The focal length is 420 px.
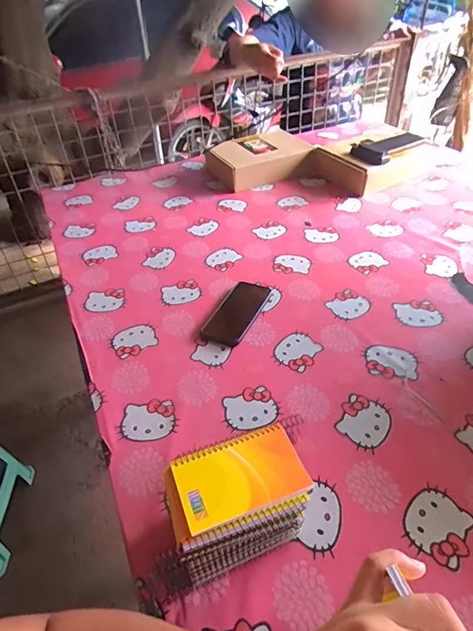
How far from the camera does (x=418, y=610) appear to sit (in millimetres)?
218

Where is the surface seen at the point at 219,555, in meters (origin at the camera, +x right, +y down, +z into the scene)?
(-0.018, 0.249, 0.437)

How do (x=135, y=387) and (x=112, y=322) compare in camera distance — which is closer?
(x=135, y=387)

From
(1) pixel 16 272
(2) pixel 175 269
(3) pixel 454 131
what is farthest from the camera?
(3) pixel 454 131

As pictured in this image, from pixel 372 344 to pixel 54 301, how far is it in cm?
121.4

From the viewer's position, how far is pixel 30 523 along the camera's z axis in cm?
146.1

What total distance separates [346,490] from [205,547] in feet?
0.695

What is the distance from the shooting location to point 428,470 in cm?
55.3

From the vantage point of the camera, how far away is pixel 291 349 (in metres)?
0.728

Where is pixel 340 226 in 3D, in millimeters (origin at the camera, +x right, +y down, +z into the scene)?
(255, -218, 1031)

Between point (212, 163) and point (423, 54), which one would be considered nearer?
point (212, 163)

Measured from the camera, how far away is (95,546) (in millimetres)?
1279

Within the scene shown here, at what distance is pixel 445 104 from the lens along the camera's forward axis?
1795 millimetres

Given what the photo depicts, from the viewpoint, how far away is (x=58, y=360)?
1.656 m

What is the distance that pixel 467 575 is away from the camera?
0.462 m

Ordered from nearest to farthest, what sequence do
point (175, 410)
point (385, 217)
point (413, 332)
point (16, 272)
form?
1. point (175, 410)
2. point (413, 332)
3. point (385, 217)
4. point (16, 272)

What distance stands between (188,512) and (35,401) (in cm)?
153.0

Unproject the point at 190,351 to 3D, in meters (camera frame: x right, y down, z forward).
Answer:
(-0.081, 0.063, 0.736)

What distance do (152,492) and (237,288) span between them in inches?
16.85

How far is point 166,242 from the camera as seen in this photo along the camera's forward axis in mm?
1023

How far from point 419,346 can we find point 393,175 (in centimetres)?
64.7

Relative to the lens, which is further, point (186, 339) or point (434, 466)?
point (186, 339)

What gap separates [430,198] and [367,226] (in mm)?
260
